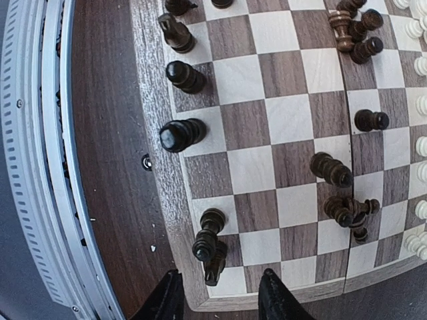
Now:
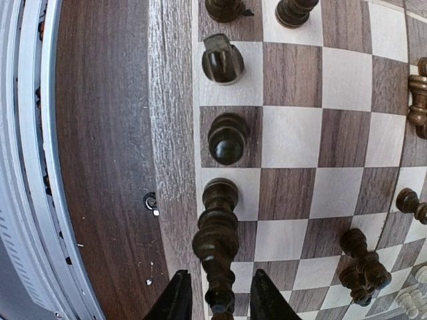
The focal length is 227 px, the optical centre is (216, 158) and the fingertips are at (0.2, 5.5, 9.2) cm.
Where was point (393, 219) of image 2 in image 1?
[359, 141]
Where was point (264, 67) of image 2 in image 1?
[209, 36]
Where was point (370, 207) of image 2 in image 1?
[328, 129]
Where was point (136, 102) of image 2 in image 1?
[131, 85]
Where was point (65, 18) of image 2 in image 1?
[76, 37]
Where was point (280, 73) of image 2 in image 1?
[221, 38]
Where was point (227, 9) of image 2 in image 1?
[178, 5]
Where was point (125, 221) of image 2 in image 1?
[128, 185]
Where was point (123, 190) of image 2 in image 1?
[126, 156]
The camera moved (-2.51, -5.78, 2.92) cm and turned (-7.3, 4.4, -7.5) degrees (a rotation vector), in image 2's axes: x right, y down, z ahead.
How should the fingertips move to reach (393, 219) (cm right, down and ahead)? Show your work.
Same point in image 1: (359, 141)
Lens distortion: too large to triangulate
Depth by eye ~ 11.6 cm
Right of the camera ~ 11.8 cm
Down from the camera ~ 4.1 cm
From the fingertips = (right, down, depth) - fingertips = (11.8, 4.1, 11.6) - (0.2, 5.5, 9.2) = (11.6, -1.4, 2.4) cm
Between the fingers? no
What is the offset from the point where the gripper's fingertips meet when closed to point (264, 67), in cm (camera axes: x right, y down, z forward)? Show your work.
Same point in image 1: (209, 36)
Lens distortion: too large to triangulate
Depth by eye ~ 9.7 cm
Right of the camera ~ 2.2 cm
Down from the camera ~ -4.2 cm
From the fingertips = (right, down, depth) - fingertips = (2.2, -4.2, 9.7) - (0.2, 5.5, 9.2) = (2.0, -9.7, 0.5) cm
Between the fingers? no
